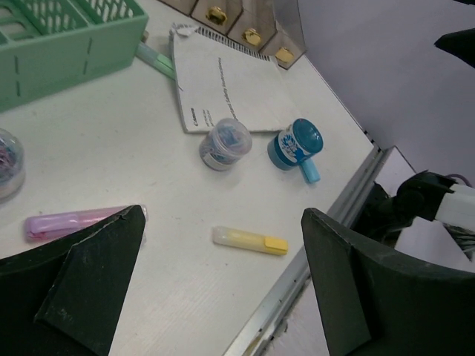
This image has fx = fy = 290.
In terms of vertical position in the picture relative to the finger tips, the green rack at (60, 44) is further up.
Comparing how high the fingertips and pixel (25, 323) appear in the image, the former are higher.
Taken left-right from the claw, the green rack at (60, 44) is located 168 mm left.
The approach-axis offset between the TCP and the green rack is 206 mm.
